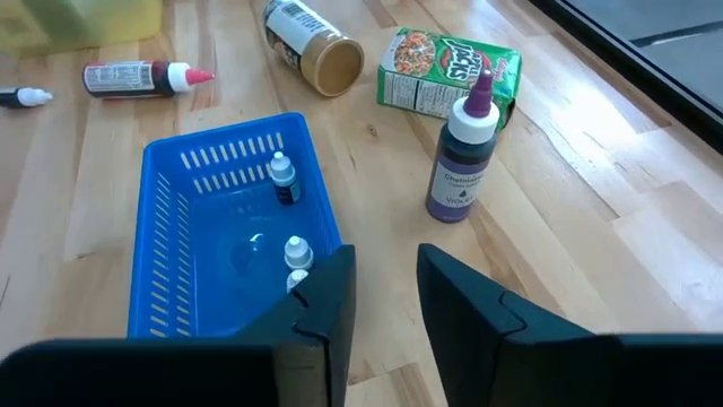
Who's farther from the camera here, the blue tray at x=215, y=225 or the purple bottle at x=465, y=146? the blue tray
Grasp planning: width of the purple bottle at x=465, y=146? No need to be exact. Write numbers in words. three centimetres
